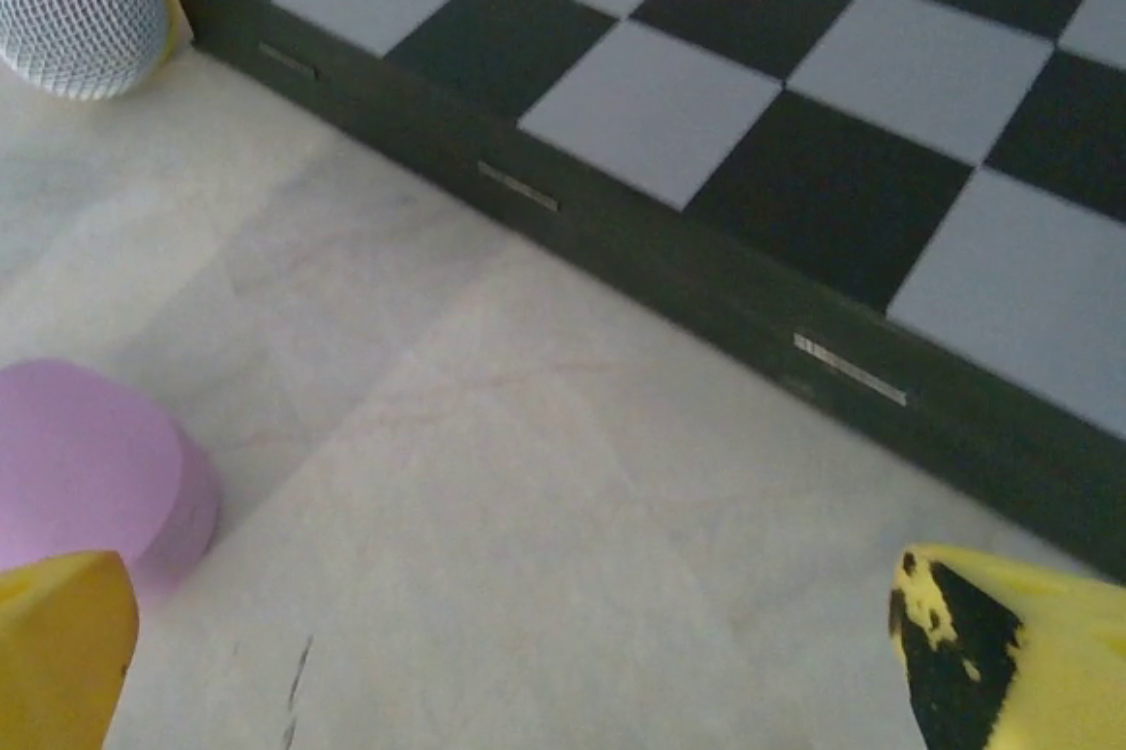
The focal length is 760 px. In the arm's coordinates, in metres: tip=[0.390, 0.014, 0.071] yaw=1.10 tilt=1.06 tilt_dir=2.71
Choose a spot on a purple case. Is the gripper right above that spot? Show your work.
Purple case: pixel (59, 464)
Going straight down, the gripper lands at: (533, 667)
Gap right in the picture ≈ -0.089 m
Gap up in the picture ≈ 0.032 m
Picture right, in the arm's axes = (cos(yaw), sin(yaw)) = (cos(1.10), sin(1.10)) = (0.454, 0.891)
Picture up, in the arm's axes = (-sin(yaw), cos(yaw)) = (-0.891, 0.454)
Move = gap right · picture right + gap up · picture up = -0.089 · (0.454, 0.891) + 0.032 · (-0.891, 0.454) = (-0.069, -0.065) m
New position = tip + move = (0.390, 0.014) + (-0.069, -0.065) = (0.321, -0.051) m
Length of the move = √((-0.069)² + (-0.065)²) = 0.095 m
Lined up (within 0.02 m)? 0.095 ≥ 0.02, so no
